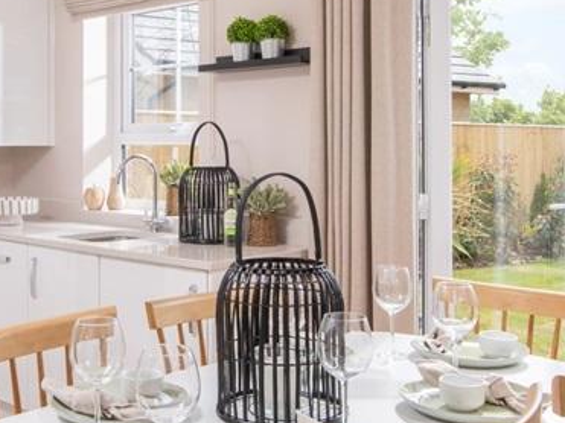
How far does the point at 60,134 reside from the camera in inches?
202

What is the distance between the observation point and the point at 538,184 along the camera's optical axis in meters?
3.90

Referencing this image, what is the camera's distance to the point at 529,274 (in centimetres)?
390

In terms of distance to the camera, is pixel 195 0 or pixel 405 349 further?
pixel 195 0

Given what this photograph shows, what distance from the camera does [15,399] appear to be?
2058 millimetres

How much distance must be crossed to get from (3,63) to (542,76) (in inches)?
104

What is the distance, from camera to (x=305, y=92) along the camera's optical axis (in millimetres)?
3987

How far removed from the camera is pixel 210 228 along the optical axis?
3.95 meters

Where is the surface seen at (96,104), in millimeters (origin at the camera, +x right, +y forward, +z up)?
(-986, 4999, 565)

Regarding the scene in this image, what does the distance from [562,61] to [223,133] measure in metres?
1.39

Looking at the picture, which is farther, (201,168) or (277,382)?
(201,168)

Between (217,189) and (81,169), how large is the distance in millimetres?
1275

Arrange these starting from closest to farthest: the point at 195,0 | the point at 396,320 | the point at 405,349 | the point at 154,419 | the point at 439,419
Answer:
the point at 154,419, the point at 439,419, the point at 405,349, the point at 396,320, the point at 195,0

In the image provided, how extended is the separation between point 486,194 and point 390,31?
0.79 m

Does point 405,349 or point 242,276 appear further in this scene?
point 405,349

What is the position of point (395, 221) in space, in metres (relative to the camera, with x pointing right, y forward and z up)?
(0.40, 3.55, -0.04)

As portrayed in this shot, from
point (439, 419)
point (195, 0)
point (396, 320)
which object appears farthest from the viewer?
point (195, 0)

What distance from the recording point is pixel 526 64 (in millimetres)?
3909

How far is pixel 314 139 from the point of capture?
146 inches

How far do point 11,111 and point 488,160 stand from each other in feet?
8.06

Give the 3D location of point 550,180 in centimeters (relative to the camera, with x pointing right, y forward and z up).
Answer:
(102, 388, 11)

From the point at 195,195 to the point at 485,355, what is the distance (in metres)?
1.98

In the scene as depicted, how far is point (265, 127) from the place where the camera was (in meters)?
4.11
